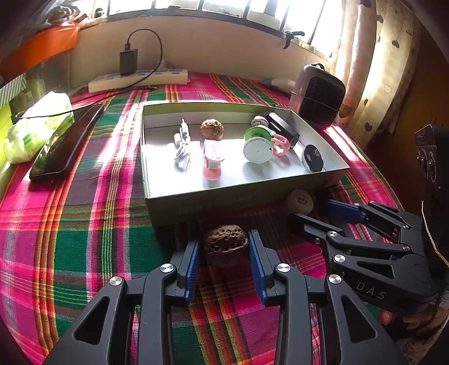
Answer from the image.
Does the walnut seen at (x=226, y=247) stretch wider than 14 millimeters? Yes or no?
yes
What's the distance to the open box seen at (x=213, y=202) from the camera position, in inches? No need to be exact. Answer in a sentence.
The camera sees the open box seen at (x=213, y=202) at a depth of 5 inches.
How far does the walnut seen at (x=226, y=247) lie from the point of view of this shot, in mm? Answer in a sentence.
Along the camera's viewing axis, the walnut seen at (x=226, y=247) is 106 millimeters out.
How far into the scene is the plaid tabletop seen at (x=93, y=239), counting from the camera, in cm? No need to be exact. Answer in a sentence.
From the lens, the plaid tabletop seen at (x=93, y=239) is about 11 centimeters away.
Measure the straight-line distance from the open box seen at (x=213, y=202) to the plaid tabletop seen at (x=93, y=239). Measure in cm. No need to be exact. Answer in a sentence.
The estimated distance from the plaid tabletop seen at (x=93, y=239) to the open box seen at (x=213, y=202) is 11 centimeters.
